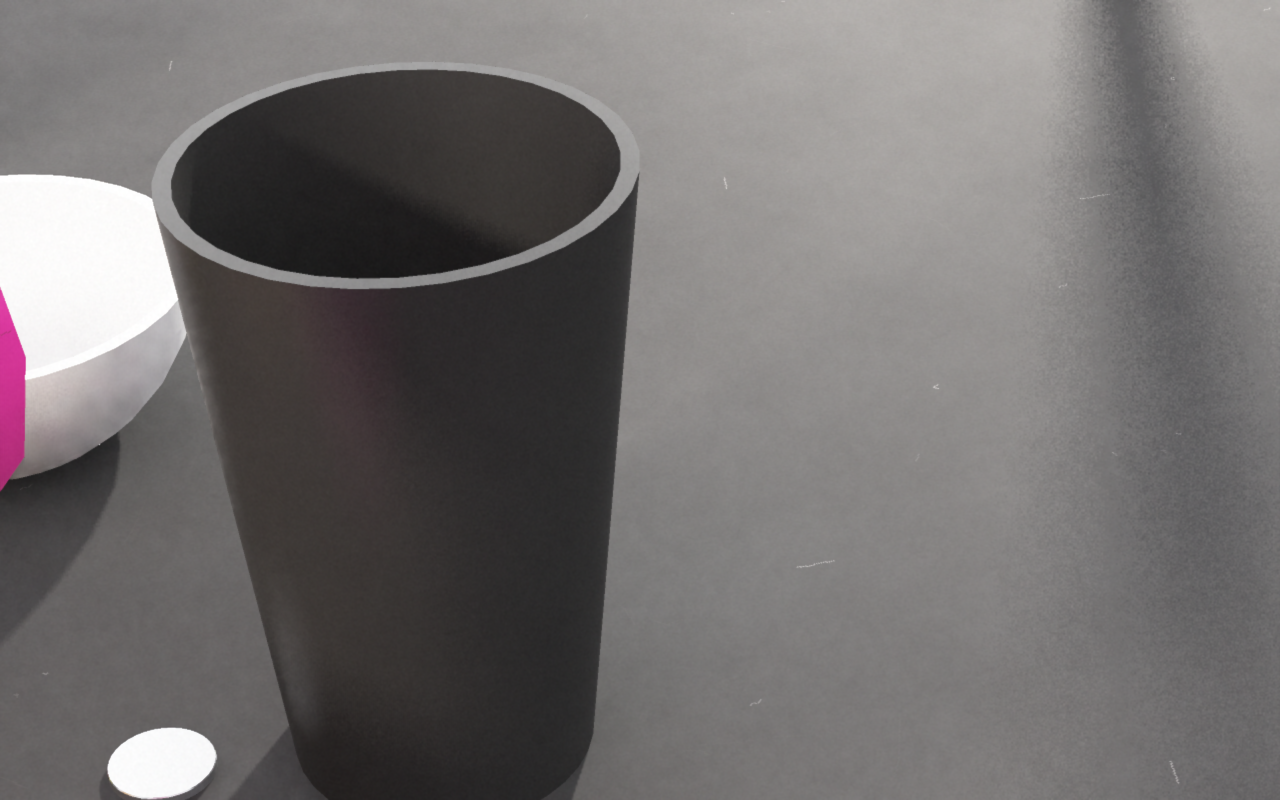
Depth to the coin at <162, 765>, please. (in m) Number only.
0.471
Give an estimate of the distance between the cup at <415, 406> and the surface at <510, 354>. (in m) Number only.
0.016
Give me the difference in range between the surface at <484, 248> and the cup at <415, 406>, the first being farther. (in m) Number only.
0.061
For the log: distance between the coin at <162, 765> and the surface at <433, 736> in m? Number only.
0.057
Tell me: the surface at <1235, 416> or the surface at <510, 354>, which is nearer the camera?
surface at <510, 354>
